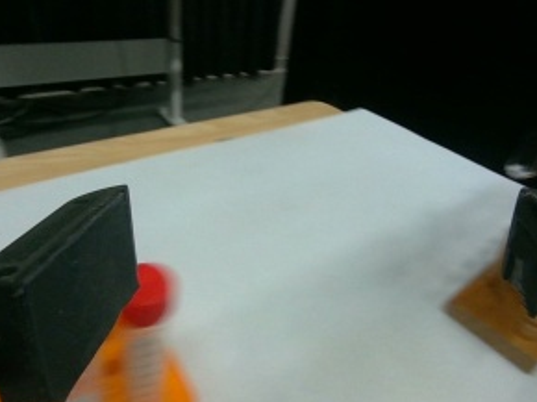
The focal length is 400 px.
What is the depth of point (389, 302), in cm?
31.2
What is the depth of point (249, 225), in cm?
36.9
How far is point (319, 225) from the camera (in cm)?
38.3
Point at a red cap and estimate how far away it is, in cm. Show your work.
Pixel: (143, 312)
Opposite edges: (140, 325), (160, 265)
Span in the image = √((160 − 140)² + (325 − 265)²) = 63 px
Physical span ≈ 2.1 cm
Distance = focal length × physical span ÷ span in the image = 400 × 2.1 ÷ 63 = 13.3 cm
